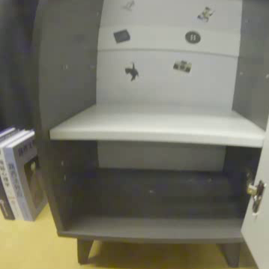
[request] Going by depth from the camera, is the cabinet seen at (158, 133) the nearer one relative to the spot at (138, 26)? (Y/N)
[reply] Y
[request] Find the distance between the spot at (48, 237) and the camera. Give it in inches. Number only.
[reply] 20.3
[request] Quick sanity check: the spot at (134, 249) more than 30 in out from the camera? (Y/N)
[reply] N
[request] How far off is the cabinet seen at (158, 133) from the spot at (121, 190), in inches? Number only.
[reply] 9.4
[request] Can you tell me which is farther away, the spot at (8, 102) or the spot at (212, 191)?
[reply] spot at (8, 102)
